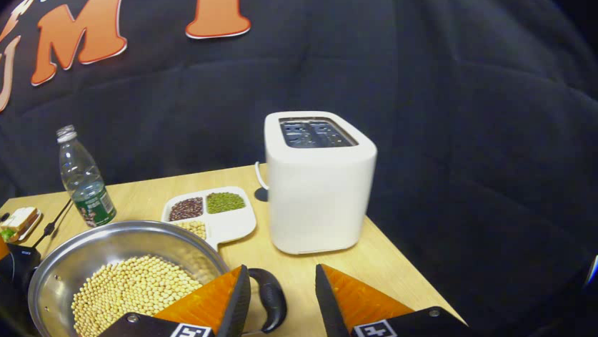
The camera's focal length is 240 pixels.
i need the depth for the pot at [106, 249]
Use centimeters. Leave out the unit.

20.2

i need the depth for the white toaster at [319, 181]
Use centimeters. Leave out the unit.

22.1

i need the depth for point [114, 211]
Use centimeters. Leave out the unit.

25.5

i need the depth for point [271, 257]
Use centimeters. Leave out the unit.

27.3

i need the depth for point [231, 282]
Use centimeters. Leave out the unit.

11.6

